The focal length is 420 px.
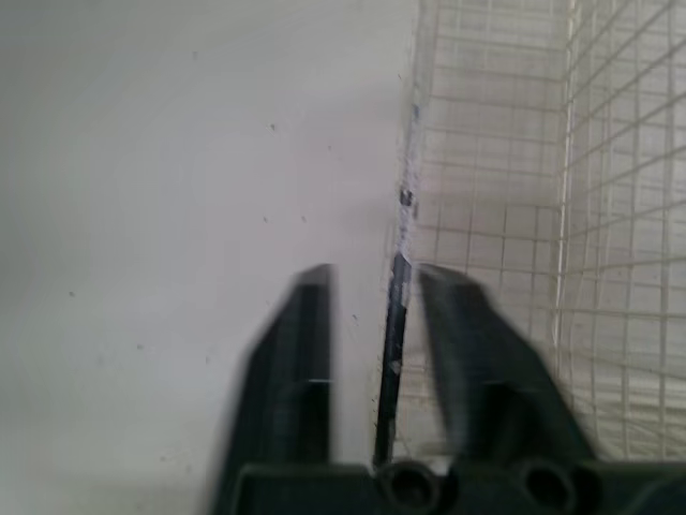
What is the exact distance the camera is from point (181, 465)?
15.7 centimetres

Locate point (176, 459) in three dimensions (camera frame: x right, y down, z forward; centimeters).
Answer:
(-6.3, 7.7, 15.7)

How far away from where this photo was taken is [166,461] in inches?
6.20

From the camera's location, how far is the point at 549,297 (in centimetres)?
15.5

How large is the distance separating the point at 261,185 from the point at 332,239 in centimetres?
3.6

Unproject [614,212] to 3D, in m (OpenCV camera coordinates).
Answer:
(0.103, -0.017, 0.156)

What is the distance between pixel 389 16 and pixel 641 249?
0.132 meters

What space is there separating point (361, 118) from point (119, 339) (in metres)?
0.130

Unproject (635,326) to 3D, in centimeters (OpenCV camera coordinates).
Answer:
(10.7, 2.5, 14.9)

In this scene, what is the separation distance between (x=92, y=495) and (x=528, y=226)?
7.74 inches

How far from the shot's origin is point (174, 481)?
15.7cm

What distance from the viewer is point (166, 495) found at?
0.513 feet

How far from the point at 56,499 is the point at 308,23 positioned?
0.700ft

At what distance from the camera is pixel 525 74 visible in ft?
0.545

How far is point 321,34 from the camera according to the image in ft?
0.553

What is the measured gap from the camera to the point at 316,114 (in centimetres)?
16.6

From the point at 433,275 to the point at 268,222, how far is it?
8.7cm

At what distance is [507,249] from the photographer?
156mm
